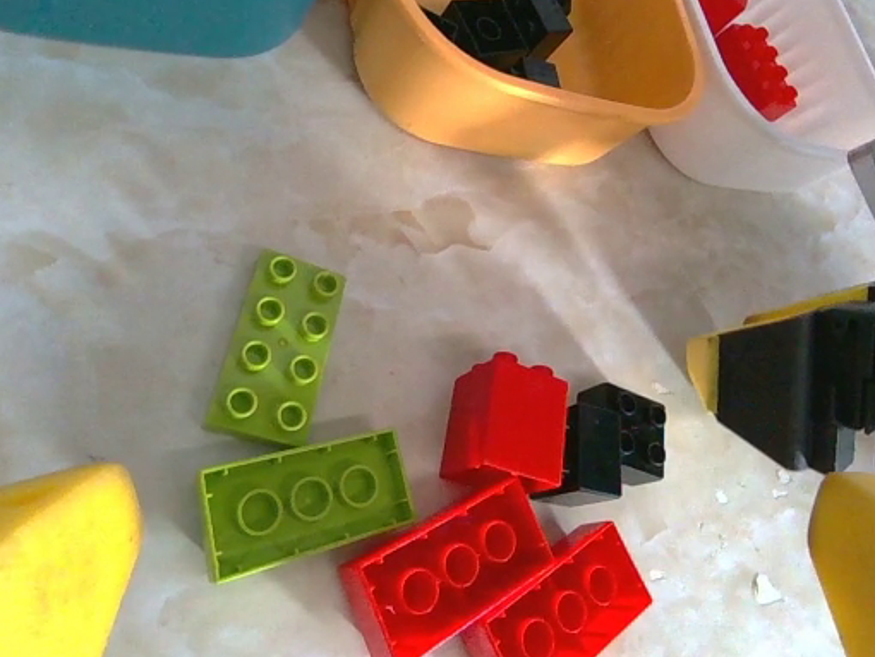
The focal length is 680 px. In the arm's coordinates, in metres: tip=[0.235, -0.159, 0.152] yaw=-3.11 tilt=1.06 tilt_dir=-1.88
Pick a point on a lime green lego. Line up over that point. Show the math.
Lime green lego: at (280, 508)
Where the gripper would land: (244, 567)
Offset right in the picture ≈ 0.007 m
Offset up in the picture ≈ 0.016 m
Picture right, in the arm's axes = (cos(yaw), sin(yaw)) = (cos(-3.11), sin(-3.11)) = (-1.000, -0.032)
Picture up, in the arm's axes = (-sin(yaw), cos(yaw)) = (0.032, -1.000)
Move = offset right × picture right + offset up × picture up = 0.007 × (-1.000, -0.032) + 0.016 × (0.032, -1.000) = (-0.006, -0.016) m
Goal = tip + move = (0.235, -0.159) + (-0.006, -0.016) = (0.229, -0.175) m
Length of the move = √((-0.006)² + (-0.016)²) = 0.017 m
Lined up before the move (within 0.02 m)? 0.017 < 0.02, so yes
